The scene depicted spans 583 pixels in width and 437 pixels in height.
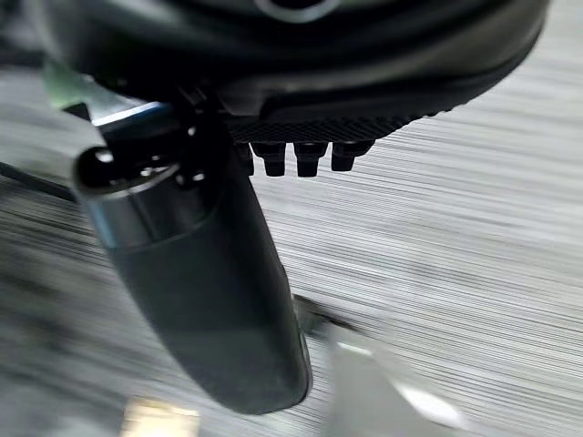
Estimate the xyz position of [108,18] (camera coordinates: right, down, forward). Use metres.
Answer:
(-0.026, -0.030, 0.040)

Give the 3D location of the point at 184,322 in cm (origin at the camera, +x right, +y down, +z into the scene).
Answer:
(-2.6, 2.4, 6.8)

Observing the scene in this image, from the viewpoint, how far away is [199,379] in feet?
0.285

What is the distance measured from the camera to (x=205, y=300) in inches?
2.56

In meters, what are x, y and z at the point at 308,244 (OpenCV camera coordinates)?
(0.043, 0.040, 0.633)

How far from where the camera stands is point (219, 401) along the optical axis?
3.97 inches

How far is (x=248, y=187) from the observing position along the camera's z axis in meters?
0.065

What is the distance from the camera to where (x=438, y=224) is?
2.036 feet

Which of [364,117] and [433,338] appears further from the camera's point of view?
[433,338]

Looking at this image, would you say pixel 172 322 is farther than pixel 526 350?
No

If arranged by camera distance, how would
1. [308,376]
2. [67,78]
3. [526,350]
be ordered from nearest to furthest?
[67,78]
[308,376]
[526,350]

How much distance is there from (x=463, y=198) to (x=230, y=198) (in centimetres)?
70.7

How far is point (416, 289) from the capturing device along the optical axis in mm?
590

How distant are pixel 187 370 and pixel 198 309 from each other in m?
0.031

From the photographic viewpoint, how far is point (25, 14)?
0.563ft

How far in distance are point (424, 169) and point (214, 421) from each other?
715mm

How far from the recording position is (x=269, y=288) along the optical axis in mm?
73

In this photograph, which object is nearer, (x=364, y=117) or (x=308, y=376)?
(x=364, y=117)

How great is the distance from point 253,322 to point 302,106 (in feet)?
0.182

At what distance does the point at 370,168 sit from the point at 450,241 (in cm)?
24.4

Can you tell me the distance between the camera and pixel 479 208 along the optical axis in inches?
24.44

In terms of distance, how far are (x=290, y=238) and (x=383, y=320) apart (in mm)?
267

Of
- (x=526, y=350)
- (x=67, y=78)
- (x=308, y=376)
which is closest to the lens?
(x=67, y=78)
